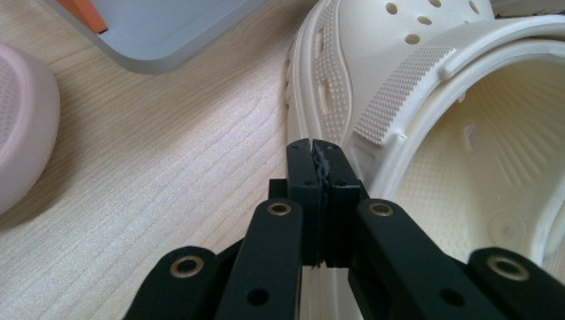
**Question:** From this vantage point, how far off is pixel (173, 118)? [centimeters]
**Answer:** Pixel (173, 118) sits about 15.4 centimeters away.

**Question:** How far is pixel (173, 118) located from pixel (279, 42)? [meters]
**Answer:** I get 0.087 meters.

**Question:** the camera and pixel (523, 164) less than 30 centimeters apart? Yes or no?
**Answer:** yes

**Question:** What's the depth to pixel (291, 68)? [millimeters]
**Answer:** Roughly 164 millimeters from the viewpoint.

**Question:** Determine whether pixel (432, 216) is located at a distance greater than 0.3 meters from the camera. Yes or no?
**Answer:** no

